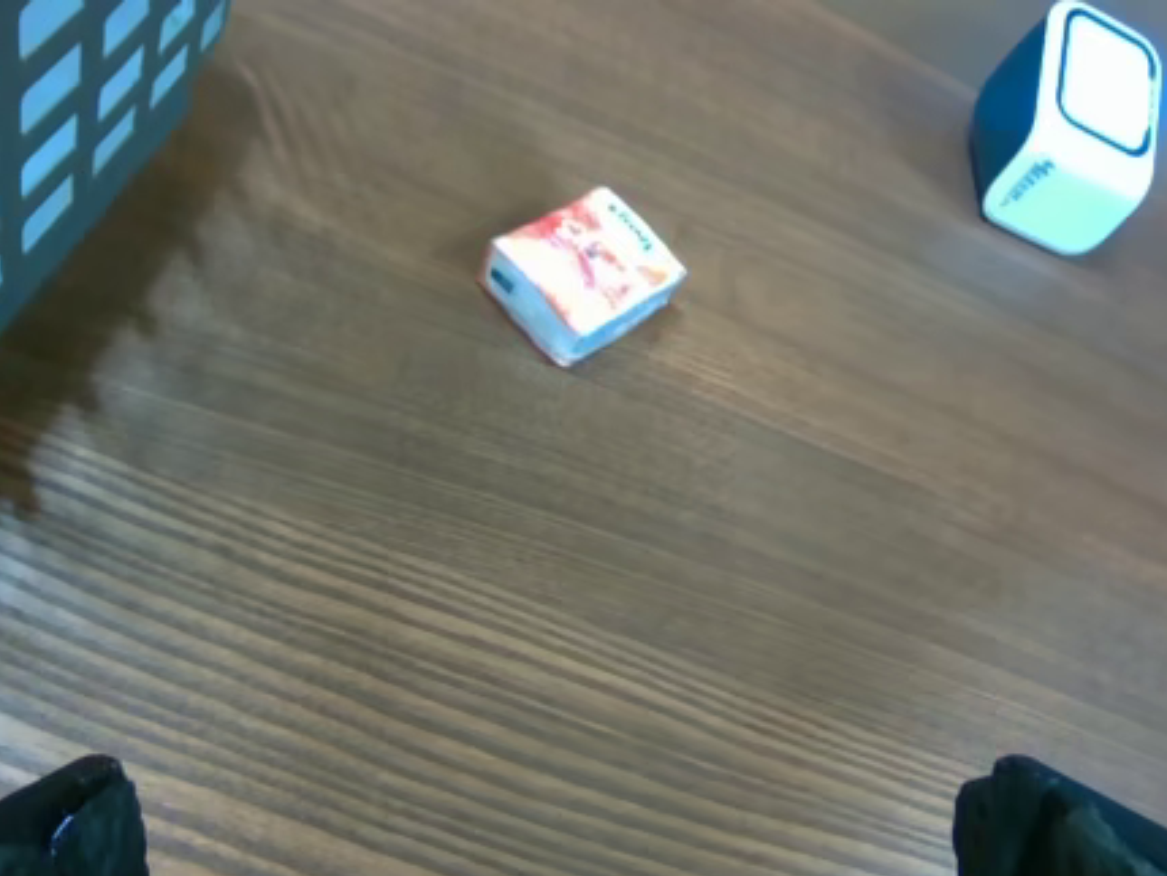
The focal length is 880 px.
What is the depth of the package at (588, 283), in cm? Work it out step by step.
Physical size ≈ 5.5 cm
Edges: (538, 222), (626, 329)
Apparent size = sqrt((626 - 538)^2 + (329 - 222)^2) = 139 px
Distance = focal length * physical size / apparent size = 880 * 5.5 / 139 = 34.8 cm
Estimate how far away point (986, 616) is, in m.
0.38
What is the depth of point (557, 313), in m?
0.34
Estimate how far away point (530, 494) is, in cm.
32.6
